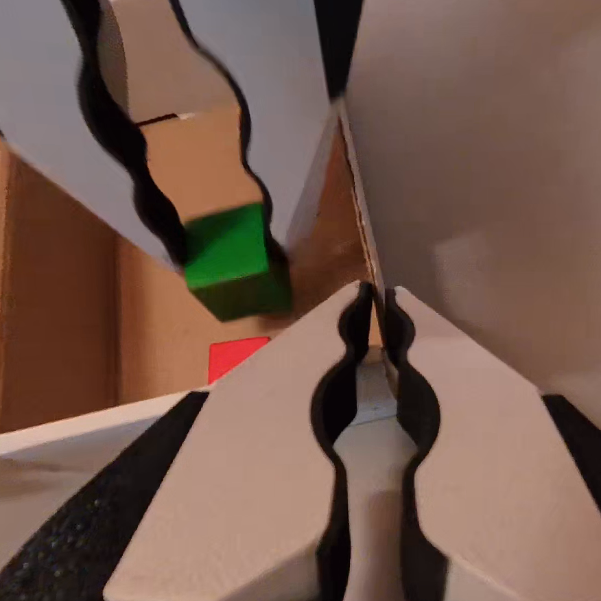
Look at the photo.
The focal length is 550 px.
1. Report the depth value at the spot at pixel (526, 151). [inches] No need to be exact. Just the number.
8
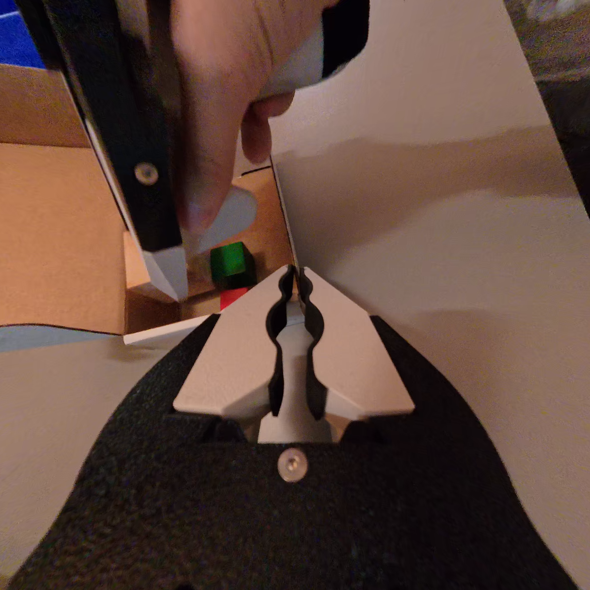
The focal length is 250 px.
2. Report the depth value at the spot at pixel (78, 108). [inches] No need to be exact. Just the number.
4
